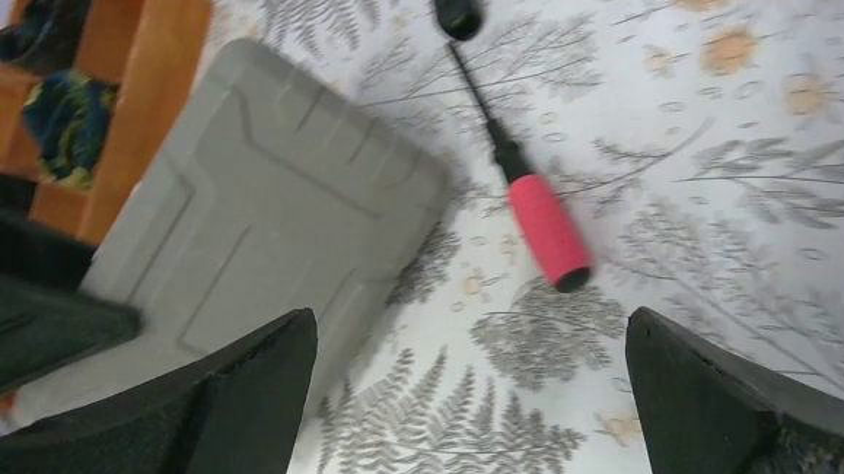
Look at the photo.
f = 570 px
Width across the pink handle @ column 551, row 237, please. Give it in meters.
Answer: 0.021m
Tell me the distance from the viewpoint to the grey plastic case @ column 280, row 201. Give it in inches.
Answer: 9.7in
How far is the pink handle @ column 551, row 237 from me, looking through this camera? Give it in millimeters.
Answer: 246mm
